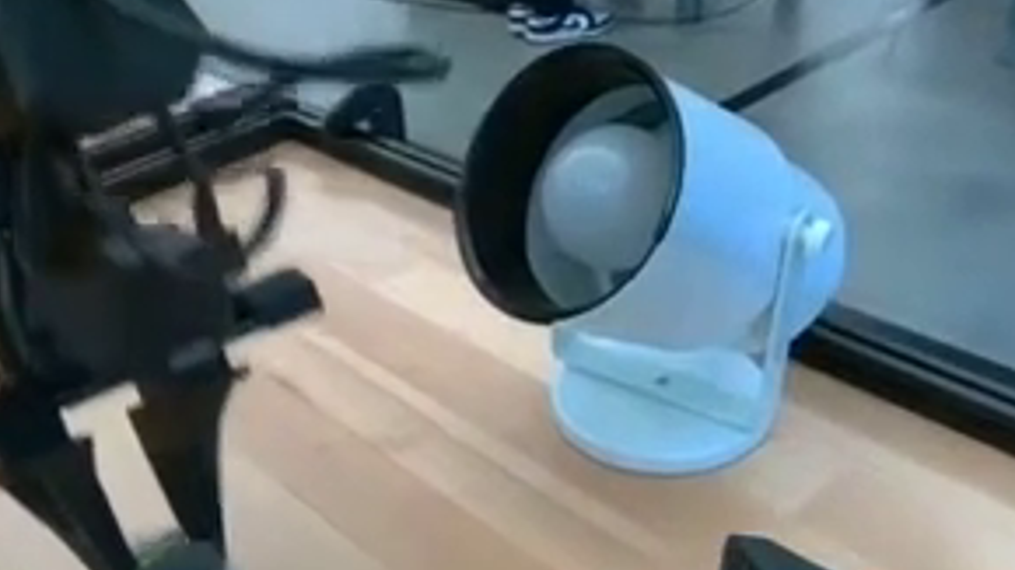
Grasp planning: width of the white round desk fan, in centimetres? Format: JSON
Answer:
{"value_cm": 15.8}
